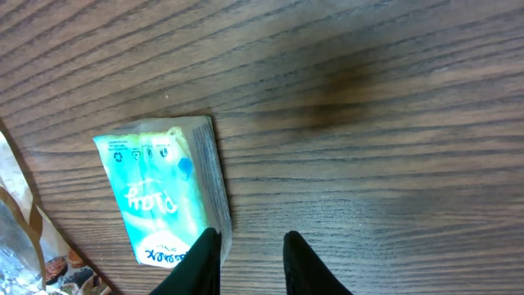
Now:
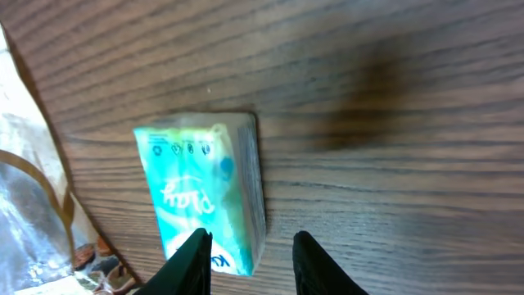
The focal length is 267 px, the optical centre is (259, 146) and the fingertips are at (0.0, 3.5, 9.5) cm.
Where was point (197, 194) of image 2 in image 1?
[160, 196]
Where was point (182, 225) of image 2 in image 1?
[148, 227]
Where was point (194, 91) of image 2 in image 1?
[153, 98]
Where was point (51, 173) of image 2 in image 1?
[14, 188]
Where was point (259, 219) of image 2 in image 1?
[223, 215]
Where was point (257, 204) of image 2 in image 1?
[220, 201]
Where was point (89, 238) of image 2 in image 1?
[59, 251]
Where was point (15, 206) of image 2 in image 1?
out of view
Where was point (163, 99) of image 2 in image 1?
[123, 107]
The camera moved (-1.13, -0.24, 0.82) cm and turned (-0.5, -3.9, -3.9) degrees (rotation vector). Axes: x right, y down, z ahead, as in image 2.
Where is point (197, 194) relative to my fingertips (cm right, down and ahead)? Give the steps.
Same point in image 1: (160, 196)
Lens distortion: small
Corrected for the turn = (160, 196) rotated by (0.5, 3.9, 3.9) degrees = (177, 186)
Shift in x = 177 - 197 = -20 px
Pixels from centre = 177 - 259 = -82 px
Depth = (focal length * move right - pixels from centre * move ahead) / shift = (267 * (-1.13) - (-82) * 0.82) / (-20) = (-301.71 - (-67.24)) / (-20) = -234.47 / (-20) = 11.7 cm
Right of the camera = (x - centre x) * depth / focal length = (197 - 259) * 11.7 / 267 = -2.7 cm
Down from the camera = (y - centre y) * depth / focal length = (194 - 146) * 11.7 / 267 = 2.1 cm
From the fingertips = (right, down, depth) - fingertips = (-2.7, 2.1, 11.7) - (0.0, 3.5, 9.5) = (-2.7, -1.4, 2.2) cm
Between the fingers? no
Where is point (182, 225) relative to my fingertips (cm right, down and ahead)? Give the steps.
Same point in image 1: (148, 227)
Lens distortion: small
Corrected for the turn = (148, 227) rotated by (0.5, 3.9, 3.9) degrees = (164, 216)
Shift in x = 164 - 182 = -18 px
Pixels from centre = 164 - 259 = -95 px
Depth = (focal length * move right - pixels from centre * move ahead) / shift = (267 * (-1.13) - (-95) * 0.82) / (-18) = (-301.71 - (-77.9)) / (-18) = -223.81 / (-18) = 12.4 cm
Right of the camera = (x - centre x) * depth / focal length = (182 - 259) * 12.4 / 267 = -3.6 cm
Down from the camera = (y - centre y) * depth / focal length = (225 - 146) * 12.4 / 267 = 3.7 cm
From the fingertips = (right, down, depth) - fingertips = (-3.6, 3.7, 12.4) - (0.0, 3.5, 9.5) = (-3.6, 0.2, 2.9) cm
Between the fingers? no
